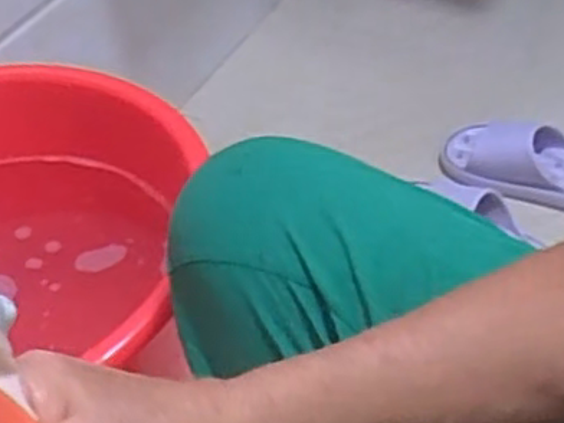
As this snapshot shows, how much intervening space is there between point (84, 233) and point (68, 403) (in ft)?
1.399

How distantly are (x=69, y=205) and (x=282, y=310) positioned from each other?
1.278 ft

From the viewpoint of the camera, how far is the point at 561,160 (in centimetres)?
111.0

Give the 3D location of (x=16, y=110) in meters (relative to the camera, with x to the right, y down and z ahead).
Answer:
(-0.224, -0.086, 0.740)

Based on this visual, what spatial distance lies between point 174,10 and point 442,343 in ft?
2.911

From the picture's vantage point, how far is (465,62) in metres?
1.338

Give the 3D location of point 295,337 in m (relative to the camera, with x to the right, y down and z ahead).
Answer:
(0.007, 0.064, 0.445)

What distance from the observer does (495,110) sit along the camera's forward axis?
132.8cm

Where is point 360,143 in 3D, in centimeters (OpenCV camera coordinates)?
(11.5, -10.0, 126.4)

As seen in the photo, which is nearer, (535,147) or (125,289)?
(125,289)

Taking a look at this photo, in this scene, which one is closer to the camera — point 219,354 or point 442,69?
point 219,354

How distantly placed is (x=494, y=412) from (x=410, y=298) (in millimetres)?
81

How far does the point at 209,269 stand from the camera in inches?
18.26

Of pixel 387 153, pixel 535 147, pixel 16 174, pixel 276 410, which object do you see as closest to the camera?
pixel 276 410

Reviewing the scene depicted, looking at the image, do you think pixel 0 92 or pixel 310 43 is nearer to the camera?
pixel 0 92

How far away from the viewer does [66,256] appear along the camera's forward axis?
72.1 cm

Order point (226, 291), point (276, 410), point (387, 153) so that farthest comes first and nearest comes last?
point (387, 153)
point (226, 291)
point (276, 410)

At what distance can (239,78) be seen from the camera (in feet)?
4.108

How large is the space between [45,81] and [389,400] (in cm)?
47.6

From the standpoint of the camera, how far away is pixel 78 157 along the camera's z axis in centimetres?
77.7

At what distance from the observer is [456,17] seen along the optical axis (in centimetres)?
138.3

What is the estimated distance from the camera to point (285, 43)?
1.308 meters

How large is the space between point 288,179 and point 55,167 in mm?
381
